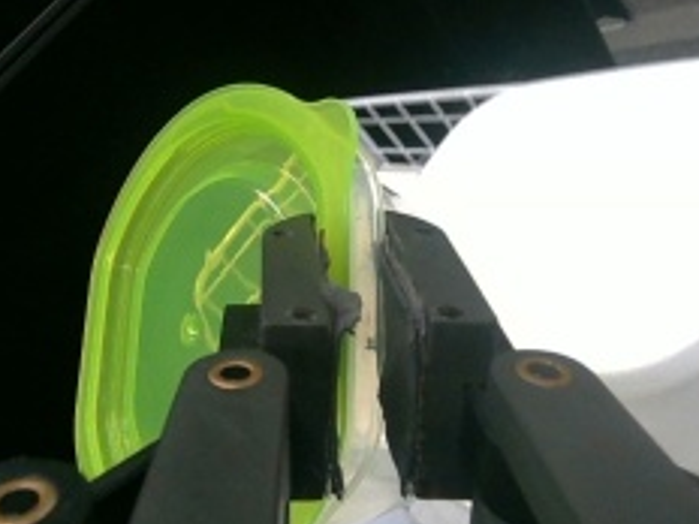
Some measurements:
### Is it pixel (221, 435) or pixel (40, 257) that's farther from the camera?
pixel (40, 257)

### Give me the direct distance from pixel (221, 435) to pixel (480, 230). Measure in cm.
16.6

### Is pixel (94, 4) in excess of 42 cm from the lens? Yes or no?
Yes

### Depth of pixel (480, 230) from the viewer? Measure in cm.
21.7

### If you stretched a string from pixel (40, 257) straight to pixel (4, 374), how long would it be? Measure in cm.
20.8

